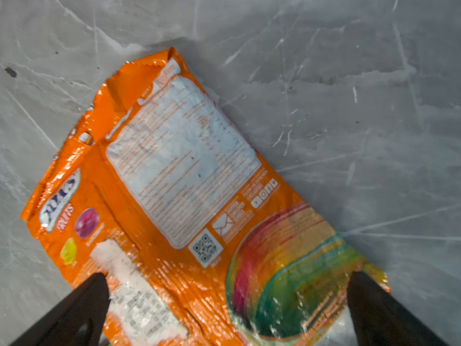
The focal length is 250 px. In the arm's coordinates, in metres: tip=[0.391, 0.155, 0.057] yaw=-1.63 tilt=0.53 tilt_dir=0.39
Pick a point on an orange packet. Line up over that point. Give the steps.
Orange packet: at (188, 179)
Where the gripper would land: (231, 267)
Offset right in the image ≈ -0.021 m
Offset up in the image ≈ 0.035 m
Image right, in the arm's axes = (cos(yaw), sin(yaw)) = (cos(-1.63), sin(-1.63)) = (-0.059, -0.998)
Image up, in the arm's axes = (-sin(yaw), cos(yaw)) = (0.998, -0.059)
Move = offset right × image right + offset up × image up = -0.021 × (-0.059, -0.998) + 0.035 × (0.998, -0.059) = (0.036, 0.019) m
Goal = tip + move = (0.391, 0.155) + (0.036, 0.019) = (0.427, 0.174) m
Distance to move = √(0.036² + 0.019²) = 0.041 m
Lined up already (within 0.02 m)? 0.041 ≥ 0.02, so no
